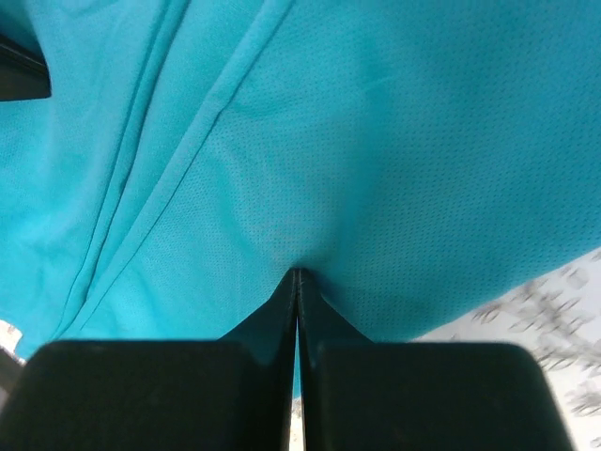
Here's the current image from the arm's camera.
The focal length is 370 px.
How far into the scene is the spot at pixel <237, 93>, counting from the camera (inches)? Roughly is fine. 5 inches
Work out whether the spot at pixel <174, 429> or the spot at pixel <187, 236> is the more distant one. the spot at pixel <187, 236>
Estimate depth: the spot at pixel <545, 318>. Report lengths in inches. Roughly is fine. 5 inches
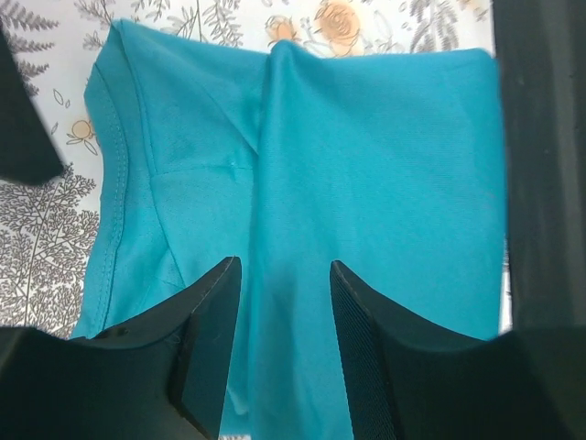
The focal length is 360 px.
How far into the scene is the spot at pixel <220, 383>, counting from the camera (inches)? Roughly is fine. 4 inches
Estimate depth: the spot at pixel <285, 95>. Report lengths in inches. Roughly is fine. 8 inches
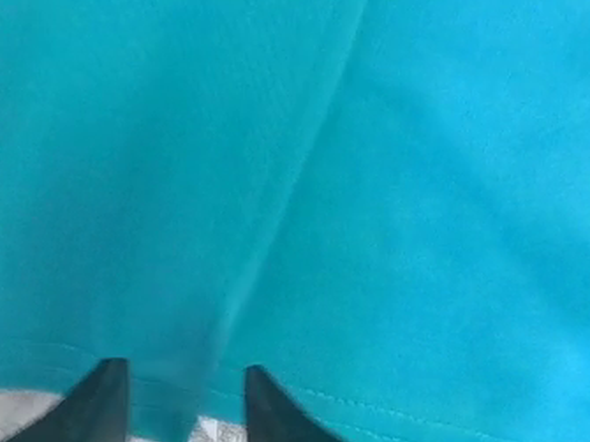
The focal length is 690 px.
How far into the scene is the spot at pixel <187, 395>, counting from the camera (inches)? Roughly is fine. 7 inches
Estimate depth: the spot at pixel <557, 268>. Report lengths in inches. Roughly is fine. 7 inches
